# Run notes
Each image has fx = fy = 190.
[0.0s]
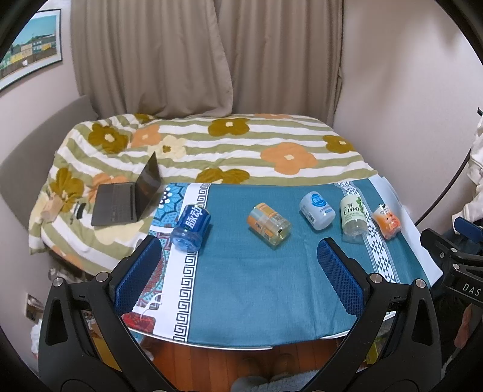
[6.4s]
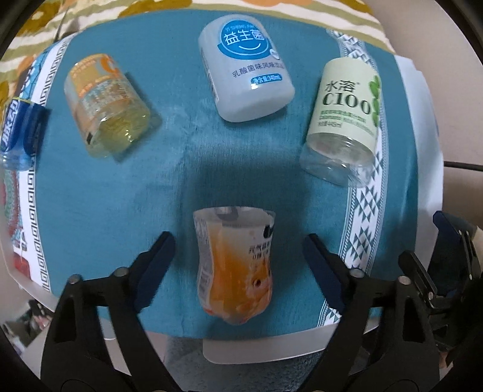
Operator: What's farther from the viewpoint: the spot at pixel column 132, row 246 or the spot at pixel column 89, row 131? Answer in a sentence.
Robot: That would be the spot at pixel column 132, row 246.
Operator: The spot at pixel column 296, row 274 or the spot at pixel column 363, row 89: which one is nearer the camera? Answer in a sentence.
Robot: The spot at pixel column 363, row 89 is closer to the camera.
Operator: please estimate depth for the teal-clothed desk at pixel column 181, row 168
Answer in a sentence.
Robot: It's about 155mm away.
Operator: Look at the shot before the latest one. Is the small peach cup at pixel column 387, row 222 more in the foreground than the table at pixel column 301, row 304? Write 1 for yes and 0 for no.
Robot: 0
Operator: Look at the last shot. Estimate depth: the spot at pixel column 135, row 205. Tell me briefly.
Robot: Somewhere near 152mm.
